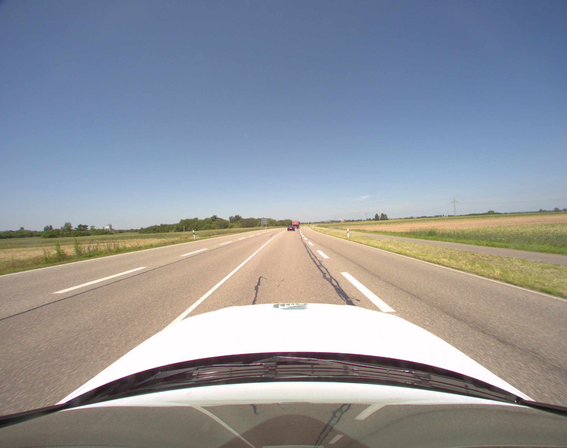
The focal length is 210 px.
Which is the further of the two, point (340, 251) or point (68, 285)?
point (340, 251)

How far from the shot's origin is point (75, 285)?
18.5ft

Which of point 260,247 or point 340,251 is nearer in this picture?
point 340,251

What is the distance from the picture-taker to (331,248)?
43.6ft

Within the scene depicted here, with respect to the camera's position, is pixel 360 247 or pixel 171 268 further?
pixel 360 247

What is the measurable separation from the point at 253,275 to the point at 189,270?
8.33 feet

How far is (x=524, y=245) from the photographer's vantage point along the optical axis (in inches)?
440

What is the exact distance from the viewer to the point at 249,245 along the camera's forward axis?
53.2 ft

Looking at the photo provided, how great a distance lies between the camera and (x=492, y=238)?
1444cm

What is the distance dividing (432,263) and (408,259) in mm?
976

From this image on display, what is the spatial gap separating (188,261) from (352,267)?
6.81m

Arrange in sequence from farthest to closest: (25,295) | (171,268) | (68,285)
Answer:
1. (171,268)
2. (68,285)
3. (25,295)

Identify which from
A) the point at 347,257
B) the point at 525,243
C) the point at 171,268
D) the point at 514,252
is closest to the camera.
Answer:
the point at 171,268

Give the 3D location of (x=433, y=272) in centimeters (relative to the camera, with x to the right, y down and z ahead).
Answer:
(446, 151, 650)

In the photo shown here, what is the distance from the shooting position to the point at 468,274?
632 centimetres

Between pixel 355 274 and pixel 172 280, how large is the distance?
17.3ft

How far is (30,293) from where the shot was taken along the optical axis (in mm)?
4923

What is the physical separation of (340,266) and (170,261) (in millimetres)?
7205

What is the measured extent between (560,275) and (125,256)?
56.2 ft

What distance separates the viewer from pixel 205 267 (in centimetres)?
773

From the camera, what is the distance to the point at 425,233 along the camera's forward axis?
2117 centimetres

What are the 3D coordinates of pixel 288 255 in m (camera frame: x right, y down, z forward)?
(0.06, 1.62, 10.71)

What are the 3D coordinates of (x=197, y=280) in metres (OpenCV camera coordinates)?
(-2.49, 1.58, 5.87)
